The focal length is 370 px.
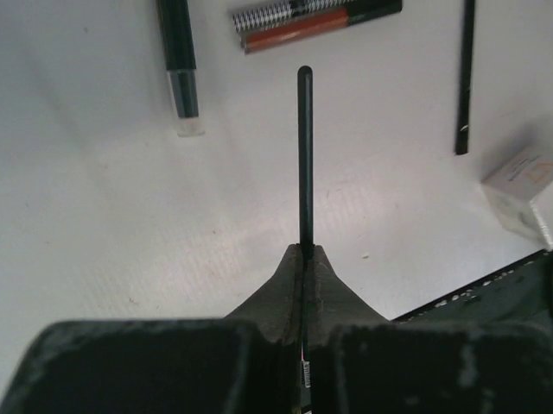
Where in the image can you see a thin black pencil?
(305, 155)

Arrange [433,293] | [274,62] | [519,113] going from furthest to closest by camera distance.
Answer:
1. [433,293]
2. [519,113]
3. [274,62]

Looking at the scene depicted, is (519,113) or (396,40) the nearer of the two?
(396,40)

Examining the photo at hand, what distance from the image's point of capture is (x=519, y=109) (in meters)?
0.277

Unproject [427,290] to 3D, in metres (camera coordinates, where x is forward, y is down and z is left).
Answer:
(0.311, 0.073, -0.131)

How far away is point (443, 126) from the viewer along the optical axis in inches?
10.56

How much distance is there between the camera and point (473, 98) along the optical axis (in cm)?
26.6

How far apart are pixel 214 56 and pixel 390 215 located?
16.7cm

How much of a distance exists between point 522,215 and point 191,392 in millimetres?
304

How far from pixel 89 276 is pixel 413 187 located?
0.235 m

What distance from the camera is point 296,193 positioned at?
261 millimetres

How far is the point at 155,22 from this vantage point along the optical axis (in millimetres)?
214

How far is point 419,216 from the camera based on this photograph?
287 millimetres

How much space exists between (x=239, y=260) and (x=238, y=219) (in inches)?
1.23

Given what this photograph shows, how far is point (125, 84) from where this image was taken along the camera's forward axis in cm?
22.1

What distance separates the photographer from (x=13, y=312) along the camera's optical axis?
248mm

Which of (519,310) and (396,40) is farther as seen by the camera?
(519,310)

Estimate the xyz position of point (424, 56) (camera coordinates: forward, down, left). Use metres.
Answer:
(0.249, -0.105, -0.103)
